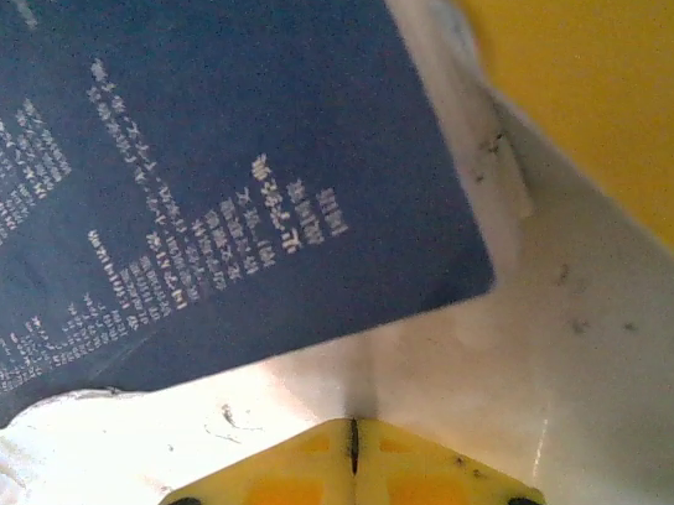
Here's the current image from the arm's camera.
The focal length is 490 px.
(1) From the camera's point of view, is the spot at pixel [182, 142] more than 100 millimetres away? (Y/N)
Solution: N
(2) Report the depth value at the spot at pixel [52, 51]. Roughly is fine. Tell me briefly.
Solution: The depth is 74 millimetres.
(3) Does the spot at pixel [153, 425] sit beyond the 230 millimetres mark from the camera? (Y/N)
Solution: N
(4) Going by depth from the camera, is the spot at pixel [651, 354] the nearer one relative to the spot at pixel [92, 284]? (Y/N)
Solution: Y
